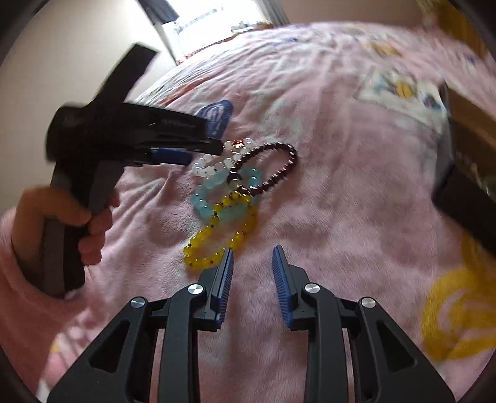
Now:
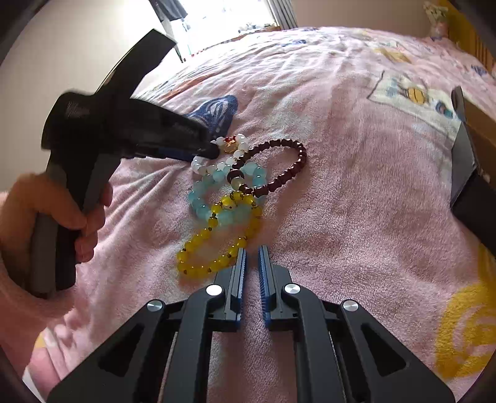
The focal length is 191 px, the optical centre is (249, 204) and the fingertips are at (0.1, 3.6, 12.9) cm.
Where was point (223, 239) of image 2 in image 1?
[224, 234]
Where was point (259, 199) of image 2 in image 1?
[255, 198]
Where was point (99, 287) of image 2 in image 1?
[112, 286]
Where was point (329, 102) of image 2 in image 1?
[317, 103]
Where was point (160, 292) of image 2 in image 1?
[171, 285]
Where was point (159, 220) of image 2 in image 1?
[166, 222]
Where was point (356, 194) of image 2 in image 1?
[342, 190]
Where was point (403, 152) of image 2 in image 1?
[387, 149]
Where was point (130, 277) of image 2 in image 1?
[143, 274]
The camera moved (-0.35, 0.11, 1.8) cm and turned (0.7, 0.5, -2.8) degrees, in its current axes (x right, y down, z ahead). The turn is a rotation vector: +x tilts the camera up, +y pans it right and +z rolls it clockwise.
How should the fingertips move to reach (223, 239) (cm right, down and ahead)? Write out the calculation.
Match in image 1: (224, 234)
Lens distortion: small
Without the rotation = (224, 234) rotated by (-0.7, -0.5, 2.8) degrees = (221, 235)
Shift in y = 235 − 239 = -4 px, too small to triangulate
Depth ≈ 13.3 cm
Right of the camera = (x − centre x) × depth ÷ focal length = (223 − 249) × 13.3 ÷ 191 = -1.8 cm
Down from the camera = (y − centre y) × depth ÷ focal length = (239 − 204) × 13.3 ÷ 191 = 2.4 cm
Offset = (right, down, depth) − fingertips = (-1.8, 2.4, 13.3) − (0.1, 3.6, 12.9) = (-1.9, -1.2, 0.4) cm
Would the fingertips close on that exact spot? maybe
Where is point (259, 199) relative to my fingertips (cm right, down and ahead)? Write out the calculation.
Match in image 1: (255, 198)
Lens distortion: small
Without the rotation = (255, 198) rotated by (-0.7, -0.5, 2.8) degrees = (254, 201)
Shift in x = 254 − 259 = -5 px, too small to triangulate
Depth ≈ 14.4 cm
Right of the camera = (x − centre x) × depth ÷ focal length = (259 − 249) × 14.4 ÷ 191 = 0.8 cm
Down from the camera = (y − centre y) × depth ÷ focal length = (199 − 204) × 14.4 ÷ 191 = -0.4 cm
Offset = (right, down, depth) − fingertips = (0.8, -0.4, 14.4) − (0.1, 3.6, 12.9) = (0.7, -4.0, 1.5) cm
Would the fingertips close on that exact spot? no
